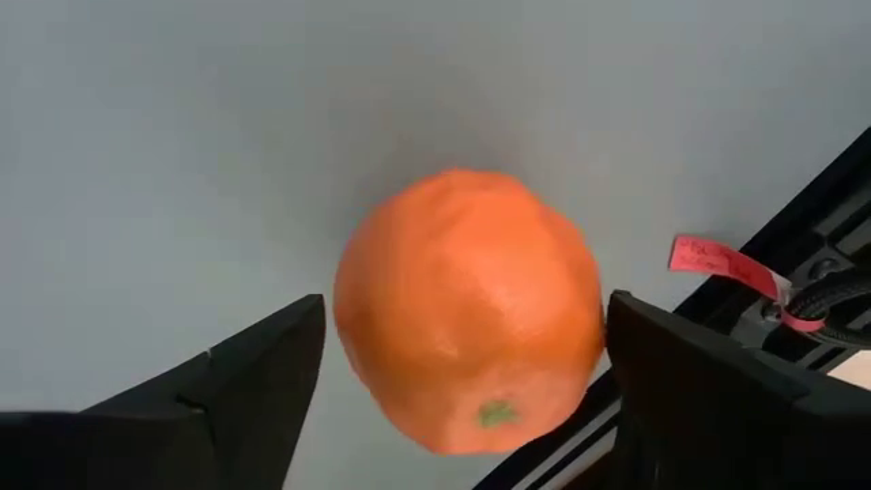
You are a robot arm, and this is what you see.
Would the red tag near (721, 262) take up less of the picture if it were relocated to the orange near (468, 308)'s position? no
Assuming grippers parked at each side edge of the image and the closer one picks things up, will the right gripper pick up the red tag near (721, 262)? yes
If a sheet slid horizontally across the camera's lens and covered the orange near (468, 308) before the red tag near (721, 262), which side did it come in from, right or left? left
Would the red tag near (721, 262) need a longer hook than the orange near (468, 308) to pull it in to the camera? yes
